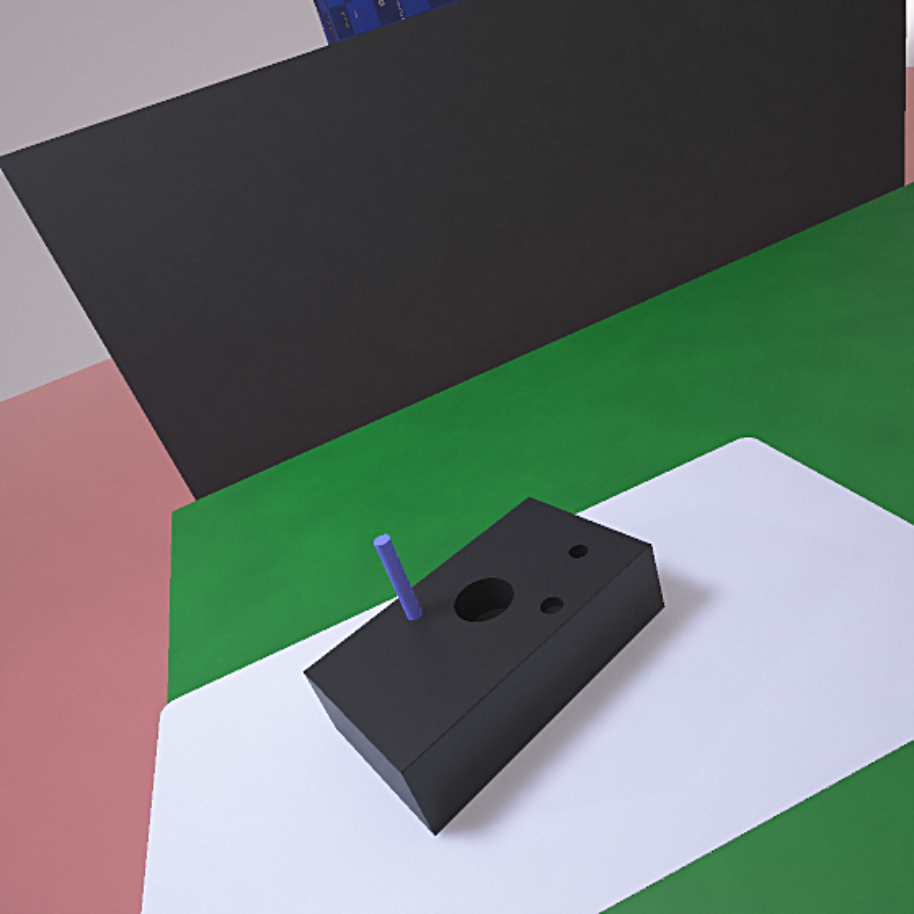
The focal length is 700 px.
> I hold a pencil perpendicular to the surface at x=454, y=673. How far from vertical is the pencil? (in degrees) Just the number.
0
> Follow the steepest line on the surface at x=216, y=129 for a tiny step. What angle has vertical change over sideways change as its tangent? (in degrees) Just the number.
90
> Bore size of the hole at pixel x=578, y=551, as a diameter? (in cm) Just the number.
1.0
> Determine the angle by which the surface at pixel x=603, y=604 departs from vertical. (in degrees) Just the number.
0
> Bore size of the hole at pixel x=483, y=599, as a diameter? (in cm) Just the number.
2.9
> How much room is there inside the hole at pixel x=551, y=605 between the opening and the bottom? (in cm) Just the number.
0.6
